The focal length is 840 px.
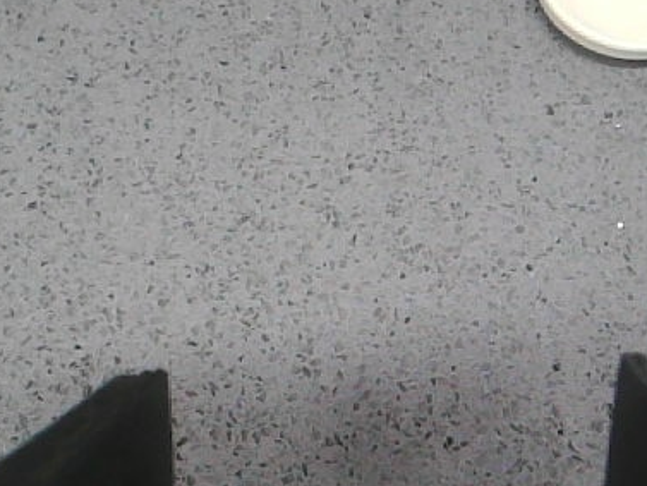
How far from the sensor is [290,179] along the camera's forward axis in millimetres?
277

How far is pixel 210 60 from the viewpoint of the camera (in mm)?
296

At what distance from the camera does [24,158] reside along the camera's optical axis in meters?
0.283

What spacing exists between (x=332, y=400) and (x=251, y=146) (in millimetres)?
89

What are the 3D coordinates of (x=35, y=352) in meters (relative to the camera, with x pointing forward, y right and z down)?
(0.257, -0.084, 0.032)

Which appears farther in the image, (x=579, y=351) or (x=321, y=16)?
(x=321, y=16)

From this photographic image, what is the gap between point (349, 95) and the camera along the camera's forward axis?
28.9cm

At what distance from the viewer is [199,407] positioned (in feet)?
0.816

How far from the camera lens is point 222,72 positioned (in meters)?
0.294

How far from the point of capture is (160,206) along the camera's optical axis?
275 millimetres

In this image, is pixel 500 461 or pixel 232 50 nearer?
pixel 500 461

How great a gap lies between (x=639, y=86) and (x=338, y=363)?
14.4 cm

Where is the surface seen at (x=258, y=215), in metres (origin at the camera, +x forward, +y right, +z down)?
(0.272, -0.021, -0.009)

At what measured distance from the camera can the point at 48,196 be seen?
10.93 inches

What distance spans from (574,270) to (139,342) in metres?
0.135

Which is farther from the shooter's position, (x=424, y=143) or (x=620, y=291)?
(x=424, y=143)

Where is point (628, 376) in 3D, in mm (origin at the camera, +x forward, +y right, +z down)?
(107, 40, 17)

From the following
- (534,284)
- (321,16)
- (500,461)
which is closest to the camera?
(500,461)

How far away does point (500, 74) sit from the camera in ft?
0.954

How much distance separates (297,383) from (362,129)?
8.9cm

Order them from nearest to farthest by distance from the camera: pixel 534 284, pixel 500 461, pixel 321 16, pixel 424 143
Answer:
pixel 500 461, pixel 534 284, pixel 424 143, pixel 321 16

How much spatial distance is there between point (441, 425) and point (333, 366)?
0.036m

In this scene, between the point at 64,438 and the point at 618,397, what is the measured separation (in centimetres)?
6.9
